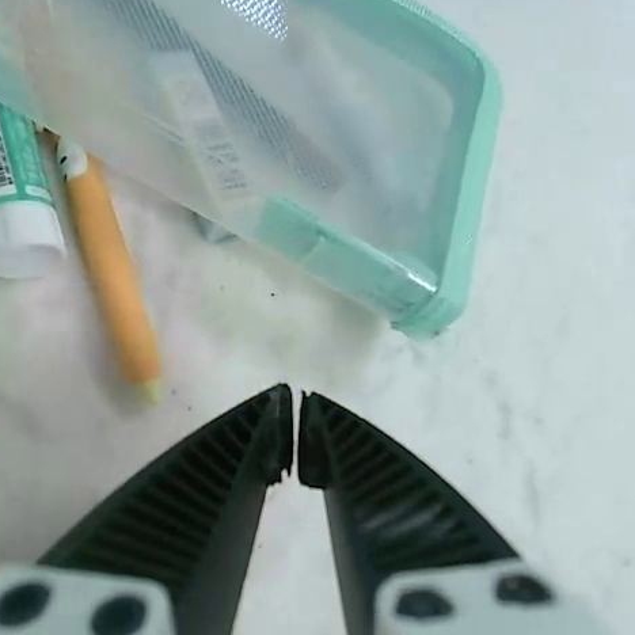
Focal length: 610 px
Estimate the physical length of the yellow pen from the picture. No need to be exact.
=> 65 mm
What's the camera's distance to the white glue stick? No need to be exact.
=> 152 mm
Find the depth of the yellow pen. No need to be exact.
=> 163 mm
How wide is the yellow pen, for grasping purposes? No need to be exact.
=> 12 mm
